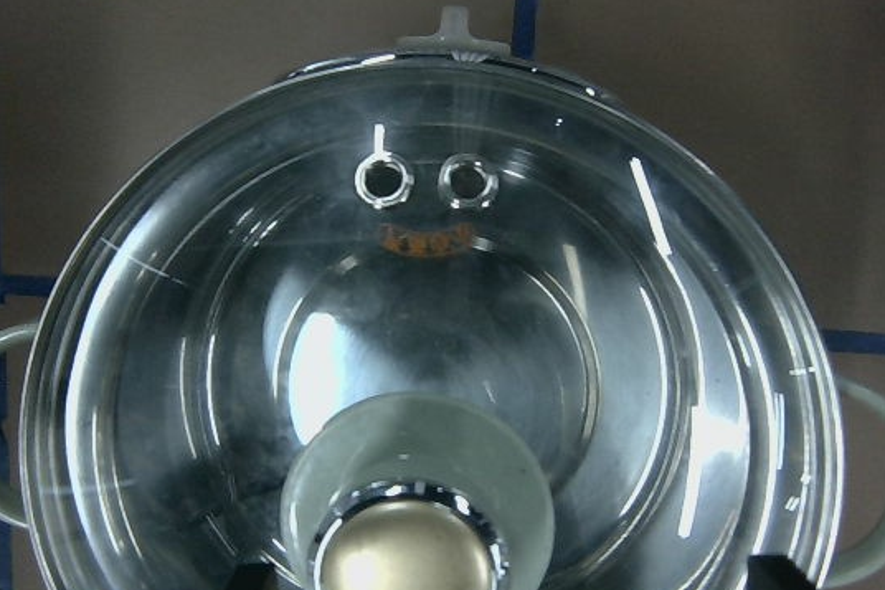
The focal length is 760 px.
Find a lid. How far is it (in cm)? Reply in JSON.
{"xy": [463, 230], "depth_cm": 29.0}
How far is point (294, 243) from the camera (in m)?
0.286
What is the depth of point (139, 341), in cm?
25.3
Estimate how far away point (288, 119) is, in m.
0.221
